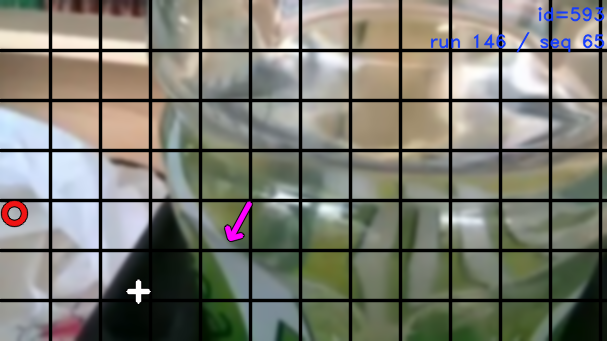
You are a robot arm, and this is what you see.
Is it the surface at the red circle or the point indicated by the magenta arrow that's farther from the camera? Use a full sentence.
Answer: Measured from the camera, the farther of the surface at the red circle and the point indicated by the magenta arrow is the surface at the red circle.
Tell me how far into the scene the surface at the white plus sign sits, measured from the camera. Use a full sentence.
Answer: The estimated depth of the surface at the white plus sign from the camera is 8.9 cm.
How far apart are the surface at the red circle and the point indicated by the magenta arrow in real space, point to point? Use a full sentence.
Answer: The segment joining the surface at the red circle and the point indicated by the magenta arrow has a length of 44.3 cm.
